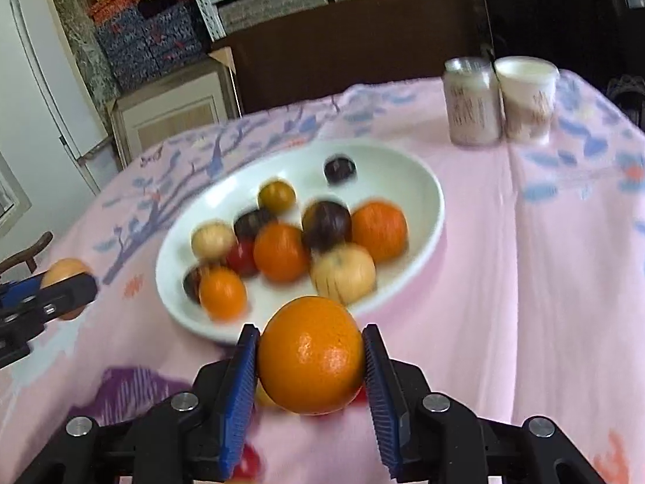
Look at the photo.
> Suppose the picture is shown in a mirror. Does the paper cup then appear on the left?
Yes.
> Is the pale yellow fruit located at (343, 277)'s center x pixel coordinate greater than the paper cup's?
No.
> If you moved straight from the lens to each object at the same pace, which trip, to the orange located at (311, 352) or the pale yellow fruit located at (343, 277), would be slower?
The pale yellow fruit.
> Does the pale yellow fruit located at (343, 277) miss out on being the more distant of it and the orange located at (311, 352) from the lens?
No.
